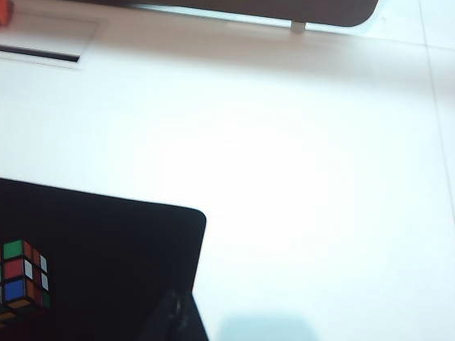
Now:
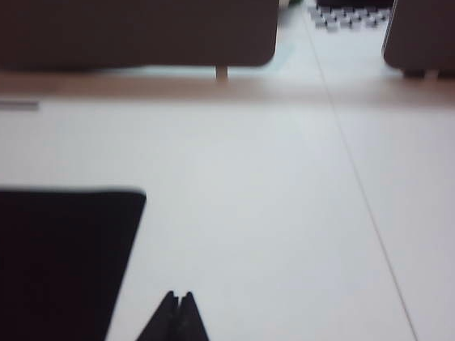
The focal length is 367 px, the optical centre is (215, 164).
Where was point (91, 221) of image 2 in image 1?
[146, 249]
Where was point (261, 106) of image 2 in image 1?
[343, 88]
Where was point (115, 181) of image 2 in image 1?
[170, 192]
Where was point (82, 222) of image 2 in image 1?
[137, 249]
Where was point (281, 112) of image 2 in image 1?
[368, 101]
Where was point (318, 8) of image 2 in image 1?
out of view
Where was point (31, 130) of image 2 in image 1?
[73, 97]
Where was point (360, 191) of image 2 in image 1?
[453, 245]
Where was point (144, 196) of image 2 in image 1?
[205, 217]
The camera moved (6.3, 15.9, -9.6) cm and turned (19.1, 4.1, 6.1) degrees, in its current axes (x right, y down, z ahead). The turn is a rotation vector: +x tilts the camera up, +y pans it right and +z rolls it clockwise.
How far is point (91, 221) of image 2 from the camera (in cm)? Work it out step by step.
Match in image 1: (146, 249)
Lens distortion: small
With the camera's turn undone = (146, 249) rotated by (-19.1, -4.1, -6.1) degrees = (124, 408)
Parallax in y = 408 - 221 = 187 px
Pixels from centre = 408 - 164 = 244 px
Depth = (focal length * move down - pixels from centre * move ahead) / parallax = (367 * 15.9 - 244 * (-9.6)) / 187 = (5835.3 - (-2342.4)) / 187 = 8177.7 / 187 = 43.7 cm
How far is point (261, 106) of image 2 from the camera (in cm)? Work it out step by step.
Match in image 1: (343, 88)
Lens distortion: small
With the camera's turn undone = (343, 88) rotated by (-19.1, -4.1, -6.1) degrees = (310, 200)
Parallax in y = 200 - 106 = 94 px
Pixels from centre = 200 - 164 = 36 px
Depth = (focal length * move down - pixels from centre * move ahead) / parallax = (367 * 15.9 - 36 * (-9.6)) / 94 = (5835.3 - (-345.6)) / 94 = 6180.9 / 94 = 65.8 cm
